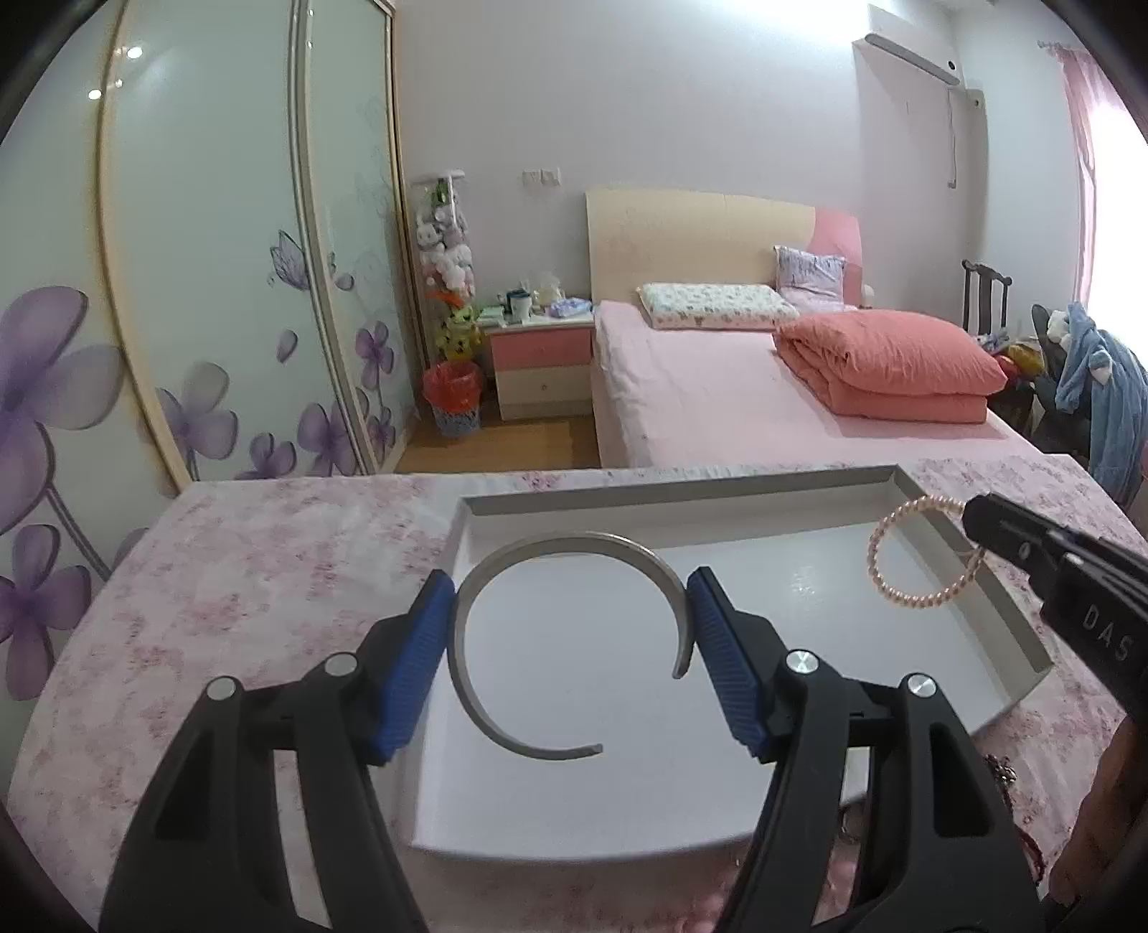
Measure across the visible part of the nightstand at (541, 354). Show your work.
Physical size ≈ 45.4 cm
Edges: (538, 316), (546, 416)
Size in pixels = sqrt((546 - 538)^2 + (416 - 316)^2) = 100 px
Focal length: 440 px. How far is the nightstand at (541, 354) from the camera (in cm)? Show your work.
Distance from the camera = focal length * physical size / size in pixels = 440 * 45.4 / 100 = 199.8 cm
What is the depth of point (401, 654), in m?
0.07
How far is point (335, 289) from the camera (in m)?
1.26
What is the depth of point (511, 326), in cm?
179.4
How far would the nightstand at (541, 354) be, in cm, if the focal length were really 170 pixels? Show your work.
Distance from the camera = focal length * physical size / size in pixels = 170 * 45.4 / 100 = 77.2 cm
